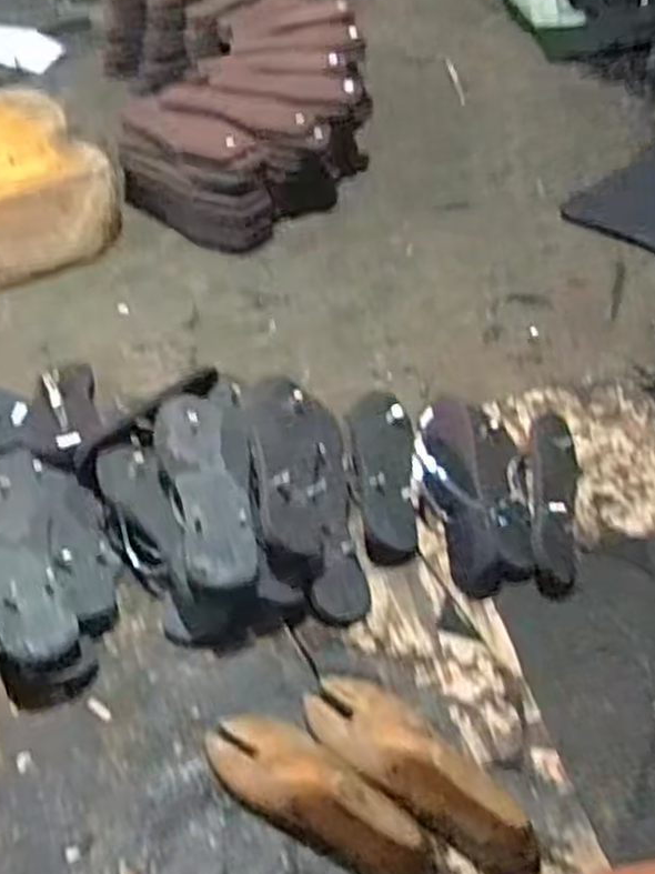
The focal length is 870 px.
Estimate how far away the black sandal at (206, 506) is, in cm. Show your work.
Opposite edges: (183, 395), (230, 593)
Actual size ≈ 22.0 cm
Size in pixels = √((230 − 183)² + (593 − 395)²) = 204 px
Depth = focal length × actual size / size in pixels = 870 × 22.0 / 204 = 93.8 cm
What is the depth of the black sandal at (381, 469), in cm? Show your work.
Opposite edges: (374, 391), (395, 566)
Actual size ≈ 21.5 cm
Size in pixels = √((395 − 374)² + (566 − 391)²) = 176 px
Depth = focal length × actual size / size in pixels = 870 × 21.5 / 176 = 106.3 cm
